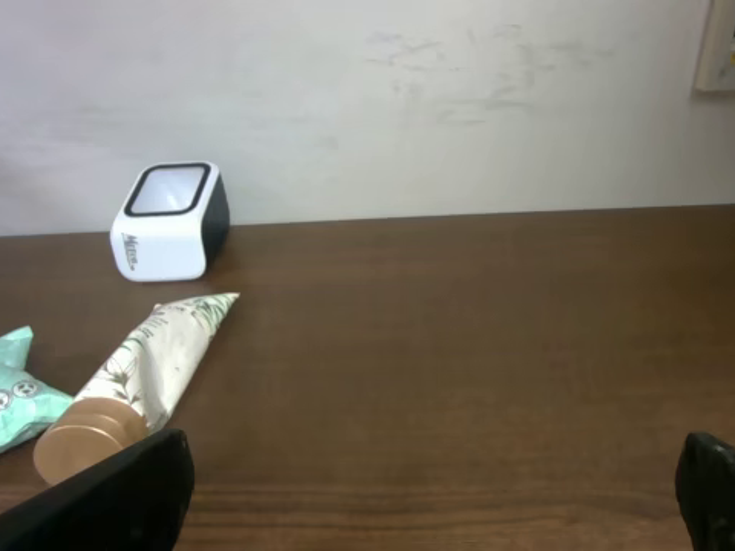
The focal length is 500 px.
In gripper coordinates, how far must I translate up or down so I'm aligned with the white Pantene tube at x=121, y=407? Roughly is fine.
It's 12 cm down.
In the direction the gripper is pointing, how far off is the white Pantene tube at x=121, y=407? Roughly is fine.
About 16 cm.
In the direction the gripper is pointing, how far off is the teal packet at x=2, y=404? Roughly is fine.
About 17 cm.
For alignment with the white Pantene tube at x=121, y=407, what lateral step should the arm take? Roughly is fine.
Something like 19 cm to the left.
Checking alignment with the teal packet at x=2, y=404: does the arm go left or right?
Going by the photo, left.
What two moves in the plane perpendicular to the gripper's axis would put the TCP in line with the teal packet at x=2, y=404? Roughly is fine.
The gripper should go 26 cm to the left and 13 cm down.
